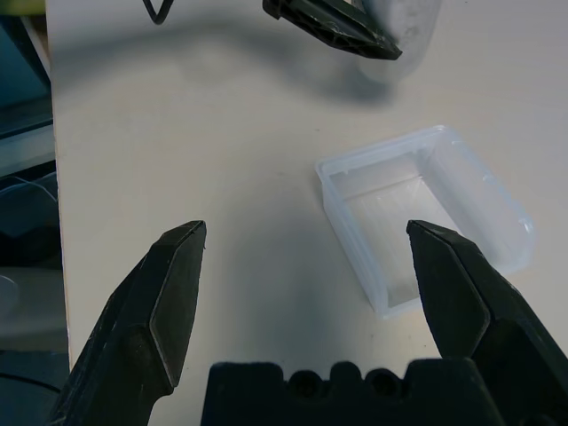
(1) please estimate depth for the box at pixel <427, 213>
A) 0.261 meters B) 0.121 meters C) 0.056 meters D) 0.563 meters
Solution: A)
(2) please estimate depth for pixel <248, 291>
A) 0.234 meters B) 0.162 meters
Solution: A)
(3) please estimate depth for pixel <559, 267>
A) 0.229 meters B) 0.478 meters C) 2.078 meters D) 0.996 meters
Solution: A)
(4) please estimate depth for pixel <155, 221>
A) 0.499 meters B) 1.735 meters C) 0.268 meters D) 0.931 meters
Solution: C)
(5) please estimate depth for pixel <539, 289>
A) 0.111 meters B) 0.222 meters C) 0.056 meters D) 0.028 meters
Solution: B)
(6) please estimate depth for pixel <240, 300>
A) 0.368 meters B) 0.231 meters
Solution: B)
